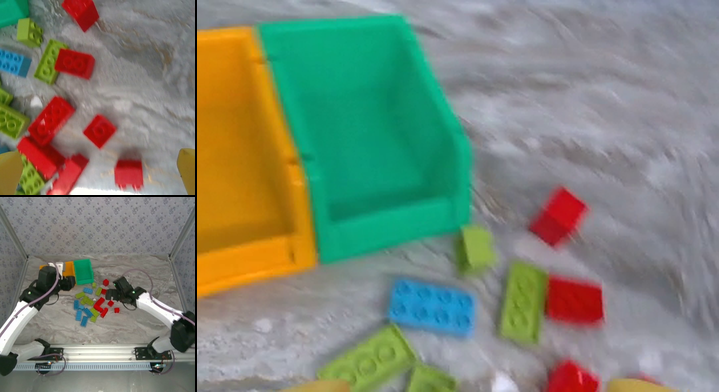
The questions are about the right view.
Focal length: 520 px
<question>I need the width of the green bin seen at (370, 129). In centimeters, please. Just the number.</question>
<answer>11.8</answer>
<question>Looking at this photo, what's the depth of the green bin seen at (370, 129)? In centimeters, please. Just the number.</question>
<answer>46.3</answer>
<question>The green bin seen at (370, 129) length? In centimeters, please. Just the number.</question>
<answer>18.4</answer>
